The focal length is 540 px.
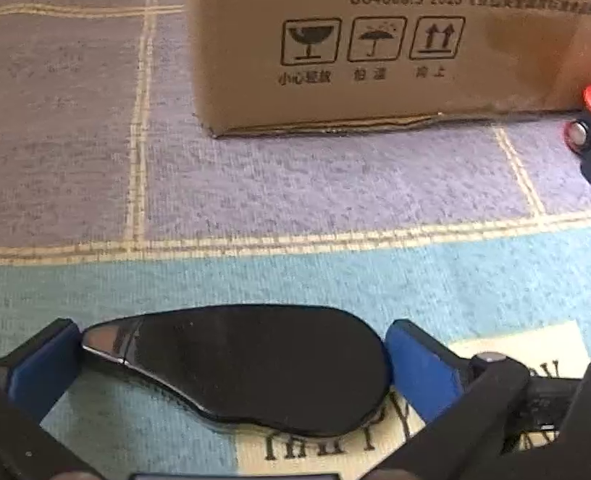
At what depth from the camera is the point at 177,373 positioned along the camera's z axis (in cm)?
13.4

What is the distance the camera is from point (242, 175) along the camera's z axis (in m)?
0.195

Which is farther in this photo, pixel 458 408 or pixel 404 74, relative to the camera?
pixel 404 74

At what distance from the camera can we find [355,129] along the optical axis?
21.0 centimetres

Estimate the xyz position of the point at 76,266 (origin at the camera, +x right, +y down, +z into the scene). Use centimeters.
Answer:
(-7.1, 0.9, 16.6)

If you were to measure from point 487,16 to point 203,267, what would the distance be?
0.443ft

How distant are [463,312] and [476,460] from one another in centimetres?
10.0

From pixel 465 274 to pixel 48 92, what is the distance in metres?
0.184

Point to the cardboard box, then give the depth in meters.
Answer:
(421, 32), 0.179 meters

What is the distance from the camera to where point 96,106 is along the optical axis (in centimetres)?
20.8

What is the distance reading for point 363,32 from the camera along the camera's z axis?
17.4 cm

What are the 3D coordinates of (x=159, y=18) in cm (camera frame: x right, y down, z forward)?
(-6.7, -11.1, 24.9)

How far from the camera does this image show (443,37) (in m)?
0.182

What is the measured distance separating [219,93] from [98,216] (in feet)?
0.199

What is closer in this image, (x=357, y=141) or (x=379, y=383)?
(x=379, y=383)

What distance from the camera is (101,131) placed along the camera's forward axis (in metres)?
0.200

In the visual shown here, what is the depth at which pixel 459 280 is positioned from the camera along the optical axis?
17.8 cm

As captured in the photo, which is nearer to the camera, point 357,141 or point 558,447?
point 558,447
